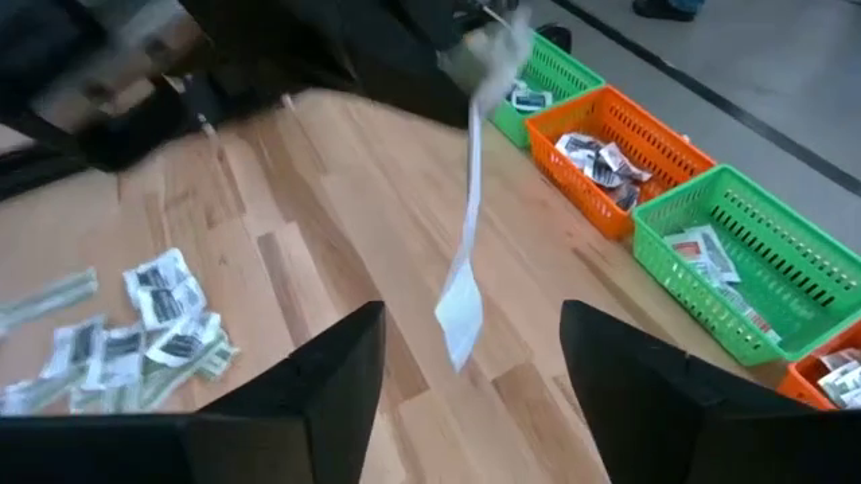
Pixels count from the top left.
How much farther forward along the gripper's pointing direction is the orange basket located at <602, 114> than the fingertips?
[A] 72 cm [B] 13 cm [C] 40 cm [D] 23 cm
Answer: [C]
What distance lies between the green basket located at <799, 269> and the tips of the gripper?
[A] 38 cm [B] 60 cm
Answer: [A]
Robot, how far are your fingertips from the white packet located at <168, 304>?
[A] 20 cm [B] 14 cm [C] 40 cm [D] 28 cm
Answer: [C]
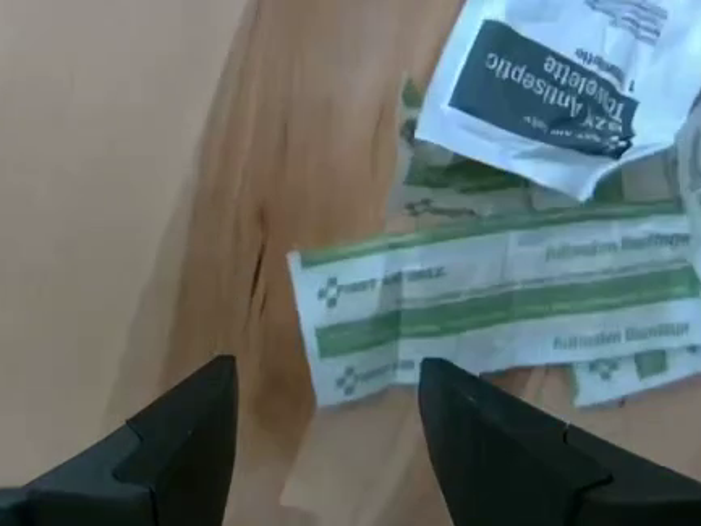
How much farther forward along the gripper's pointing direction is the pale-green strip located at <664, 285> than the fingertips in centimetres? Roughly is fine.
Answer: 1 cm.
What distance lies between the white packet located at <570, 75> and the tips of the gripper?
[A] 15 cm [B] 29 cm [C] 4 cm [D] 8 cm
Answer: [D]
